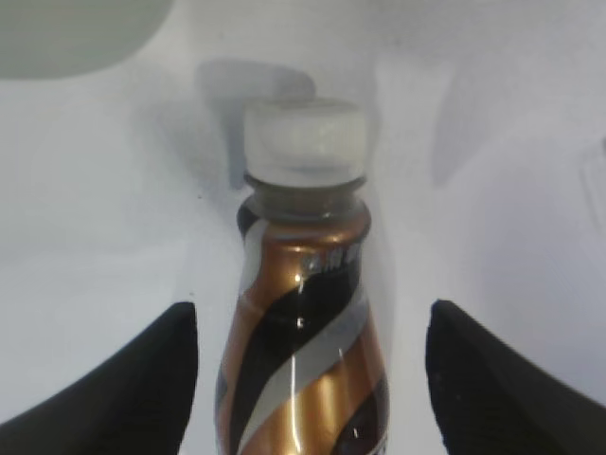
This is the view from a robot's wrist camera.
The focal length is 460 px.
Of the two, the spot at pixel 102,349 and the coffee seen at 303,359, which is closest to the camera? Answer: the coffee seen at 303,359
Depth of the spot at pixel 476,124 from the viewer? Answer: 148 mm
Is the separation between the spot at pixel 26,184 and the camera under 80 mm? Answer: no
